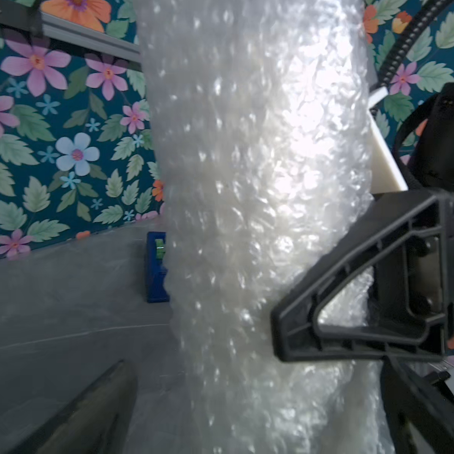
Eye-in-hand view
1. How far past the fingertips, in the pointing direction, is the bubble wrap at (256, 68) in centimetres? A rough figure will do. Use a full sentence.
Only counting the approach direction, the bubble wrap is forward of the fingertip plane by 2 centimeters.
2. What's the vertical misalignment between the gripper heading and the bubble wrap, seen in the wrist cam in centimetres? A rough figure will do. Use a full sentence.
According to the wrist camera, the bubble wrap sits relative to the claw's center line at 9 centimeters up.
